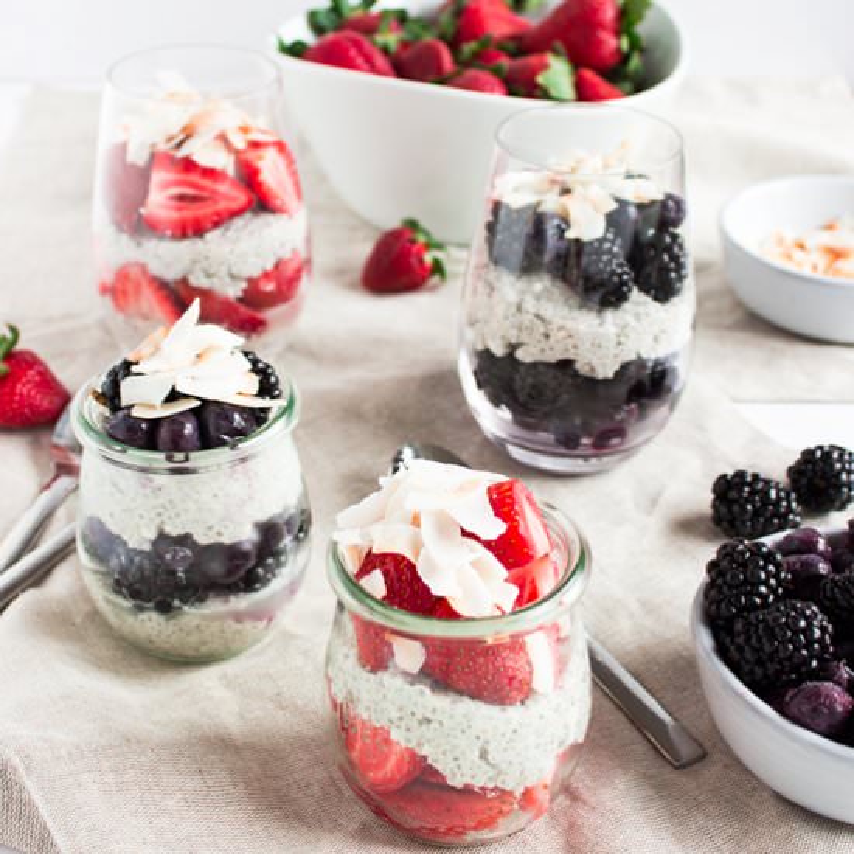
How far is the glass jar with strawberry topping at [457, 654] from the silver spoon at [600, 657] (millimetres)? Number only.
115

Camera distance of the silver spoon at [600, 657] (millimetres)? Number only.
641

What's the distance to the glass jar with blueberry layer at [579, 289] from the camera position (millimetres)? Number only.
682

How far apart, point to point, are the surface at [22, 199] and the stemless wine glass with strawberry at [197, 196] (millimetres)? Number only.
251

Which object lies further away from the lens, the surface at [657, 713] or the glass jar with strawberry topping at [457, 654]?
surface at [657, 713]

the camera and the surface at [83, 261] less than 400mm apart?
No.

